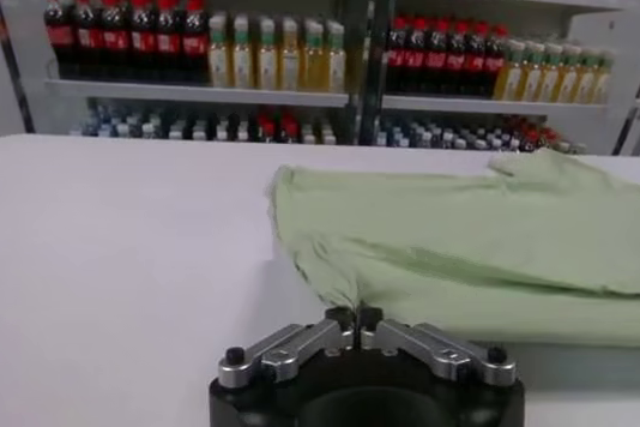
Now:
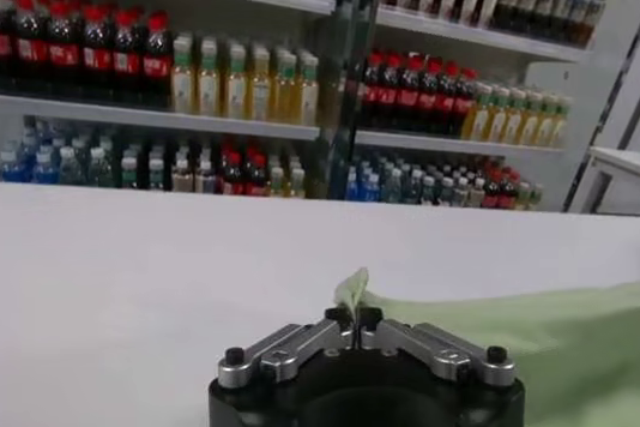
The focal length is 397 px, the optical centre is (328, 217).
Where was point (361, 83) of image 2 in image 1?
[386, 48]
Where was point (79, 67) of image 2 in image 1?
[129, 50]
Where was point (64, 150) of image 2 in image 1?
[120, 127]
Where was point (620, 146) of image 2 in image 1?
out of view
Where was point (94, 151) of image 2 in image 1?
[144, 127]
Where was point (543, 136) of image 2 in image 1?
[584, 92]
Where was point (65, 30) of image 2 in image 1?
[116, 18]
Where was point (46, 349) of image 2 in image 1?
[98, 238]
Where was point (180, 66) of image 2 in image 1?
[216, 43]
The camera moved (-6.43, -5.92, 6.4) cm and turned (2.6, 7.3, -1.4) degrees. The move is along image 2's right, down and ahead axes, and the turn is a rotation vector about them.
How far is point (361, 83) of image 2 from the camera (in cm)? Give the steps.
In image 1: (386, 48)
Lens distortion: small
Without the rotation = (386, 48) rotated by (-2.6, -7.3, 1.4) degrees = (338, 71)
Disparity in x = 338 - 361 = -23 px
Pixels from centre = 338 - 328 = 10 px
Depth = (focal length × move right - pixels from centre × move ahead) / disparity = (397 × (-6.43) - 10 × 6.4) / (-23) = (-2552.71 - 64) / (-23) = -2616.71 / (-23) = 113.8 cm
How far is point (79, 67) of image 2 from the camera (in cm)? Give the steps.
In image 1: (129, 50)
Lens distortion: small
Without the rotation = (129, 50) rotated by (-2.6, -7.3, 1.4) degrees = (70, 54)
Disparity in y = 54 - 67 = -13 px
Pixels from centre = 54 - 217 = -163 px
Depth = (focal length × move down - pixels from centre × move ahead) / disparity = (397 × (-5.92) - (-163) × 6.4) / (-13) = (-2350.24 - (-1043.2)) / (-13) = -1307.04 / (-13) = 100.5 cm
